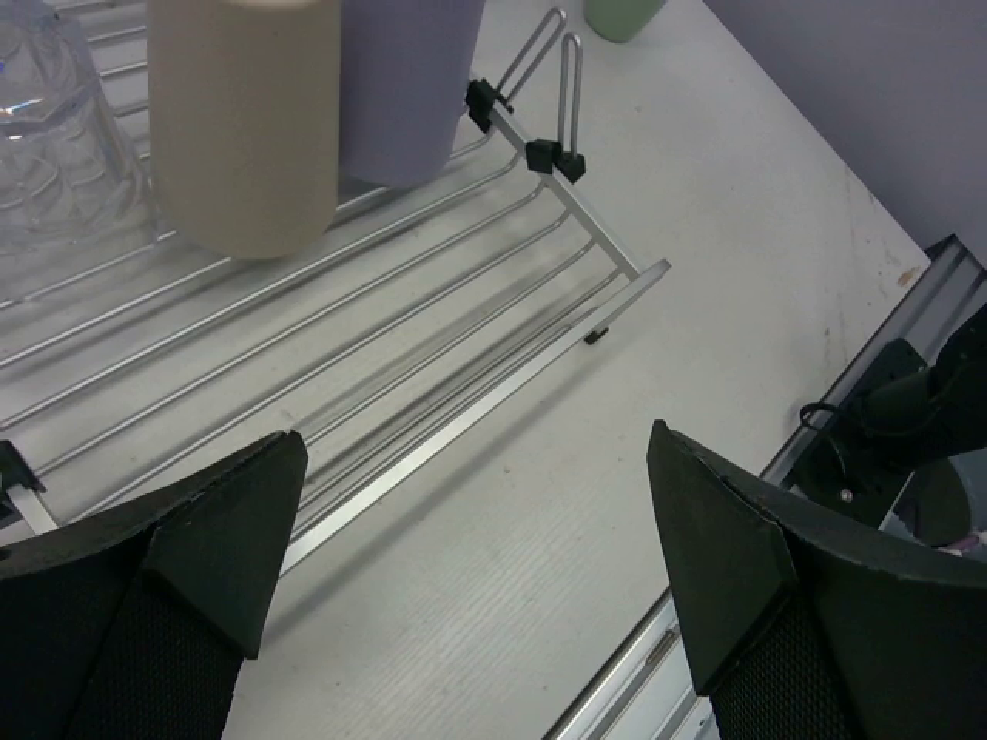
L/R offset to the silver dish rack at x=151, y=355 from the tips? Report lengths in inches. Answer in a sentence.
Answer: The side-to-side move that centers the gripper on the silver dish rack at x=151, y=355 is 6.7 inches left.
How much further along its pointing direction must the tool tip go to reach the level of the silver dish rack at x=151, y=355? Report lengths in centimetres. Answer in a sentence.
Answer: Ignoring sideways offset, the silver dish rack at x=151, y=355 is ahead of the fingertips along the tool axis by 12.9 centimetres.
